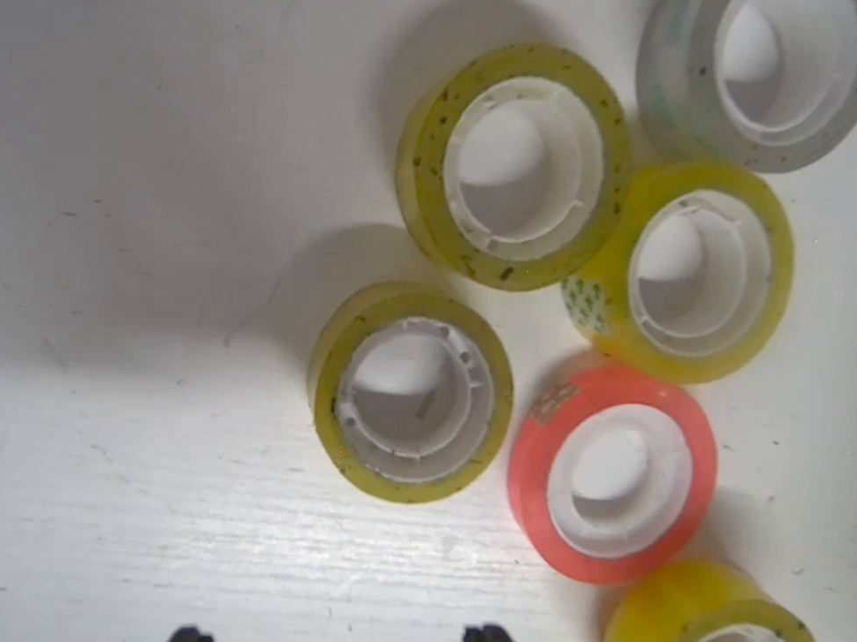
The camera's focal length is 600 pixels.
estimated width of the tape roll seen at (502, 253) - 5.0 cm
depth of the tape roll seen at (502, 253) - 13.1 cm
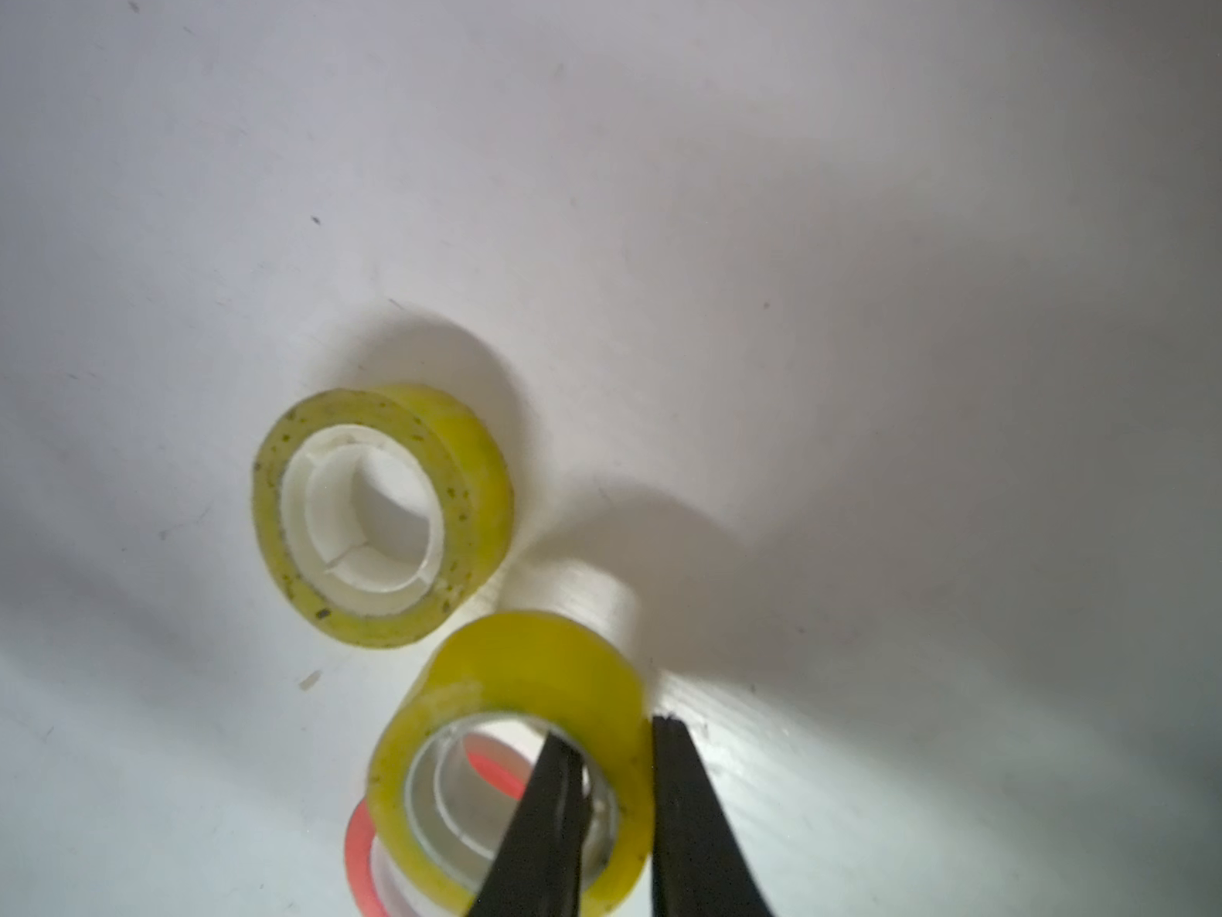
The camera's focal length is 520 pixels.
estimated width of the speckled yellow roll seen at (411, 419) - 5.1 cm
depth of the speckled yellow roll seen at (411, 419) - 9.2 cm
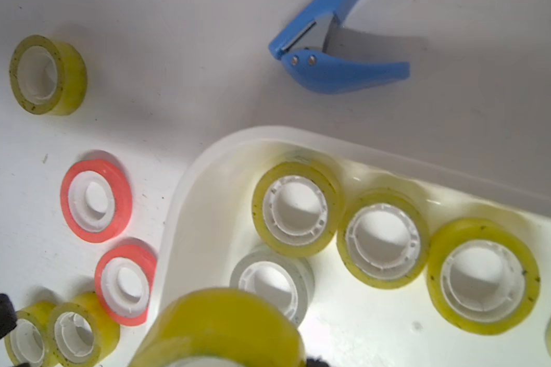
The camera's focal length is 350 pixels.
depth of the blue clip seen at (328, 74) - 17.2 cm
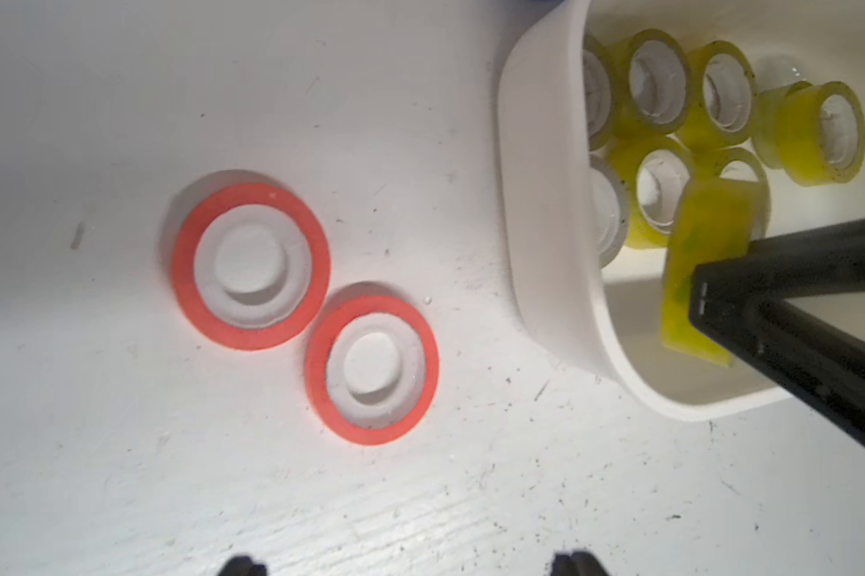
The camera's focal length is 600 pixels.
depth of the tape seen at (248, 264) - 21.0 cm
